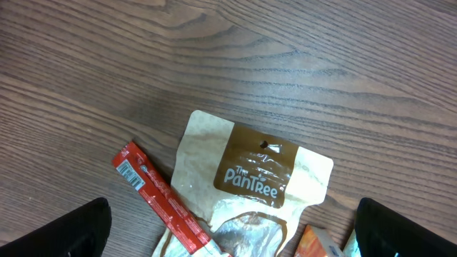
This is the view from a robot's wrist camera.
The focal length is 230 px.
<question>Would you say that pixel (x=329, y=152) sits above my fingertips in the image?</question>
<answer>Yes.</answer>
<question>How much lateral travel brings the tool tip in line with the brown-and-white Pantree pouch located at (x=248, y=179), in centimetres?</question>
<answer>1.9 cm to the right.</answer>
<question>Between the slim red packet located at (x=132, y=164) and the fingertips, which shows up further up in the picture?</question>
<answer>The slim red packet located at (x=132, y=164).</answer>
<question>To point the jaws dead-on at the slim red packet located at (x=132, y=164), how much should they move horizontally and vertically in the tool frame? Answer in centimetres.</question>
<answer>9.7 cm to the left / 6.2 cm down.</answer>
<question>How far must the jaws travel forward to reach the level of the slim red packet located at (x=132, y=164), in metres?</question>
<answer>0.122 m.</answer>
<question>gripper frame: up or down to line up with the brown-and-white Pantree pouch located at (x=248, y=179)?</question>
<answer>Down.</answer>
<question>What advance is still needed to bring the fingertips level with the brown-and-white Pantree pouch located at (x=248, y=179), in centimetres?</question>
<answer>10.6 cm.</answer>
